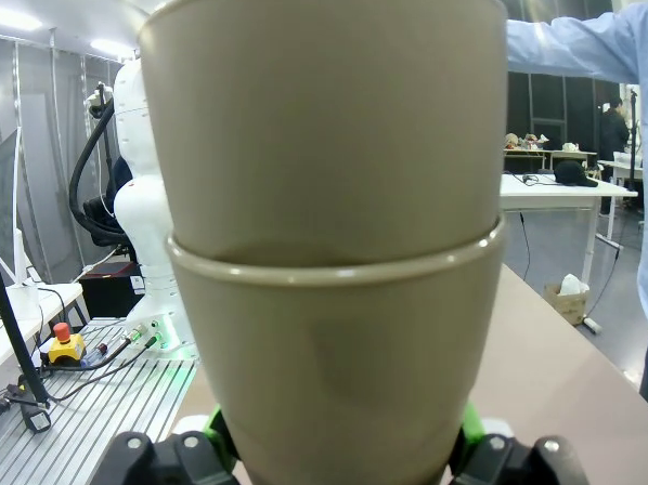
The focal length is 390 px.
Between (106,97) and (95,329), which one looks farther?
(106,97)

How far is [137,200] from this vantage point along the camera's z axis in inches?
26.52

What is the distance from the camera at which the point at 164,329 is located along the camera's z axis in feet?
2.69

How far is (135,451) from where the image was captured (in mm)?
76

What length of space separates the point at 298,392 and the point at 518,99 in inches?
271.15

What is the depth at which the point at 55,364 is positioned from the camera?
29.14 inches

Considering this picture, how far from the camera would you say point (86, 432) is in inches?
22.03

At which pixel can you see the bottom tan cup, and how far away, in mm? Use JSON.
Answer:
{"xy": [328, 366], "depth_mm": 63}

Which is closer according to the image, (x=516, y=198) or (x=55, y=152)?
(x=516, y=198)

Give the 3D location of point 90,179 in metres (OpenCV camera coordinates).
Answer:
(-2.785, -0.793, 4.014)

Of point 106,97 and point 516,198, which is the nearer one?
point 516,198

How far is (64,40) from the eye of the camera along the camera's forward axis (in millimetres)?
3329

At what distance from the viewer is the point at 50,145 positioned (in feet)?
11.30

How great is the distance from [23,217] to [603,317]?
5128mm

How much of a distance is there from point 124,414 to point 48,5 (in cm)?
408.2

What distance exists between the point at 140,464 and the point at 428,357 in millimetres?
71

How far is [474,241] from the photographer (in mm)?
63

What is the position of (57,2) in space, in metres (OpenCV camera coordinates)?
(-2.598, -2.431, 2.635)
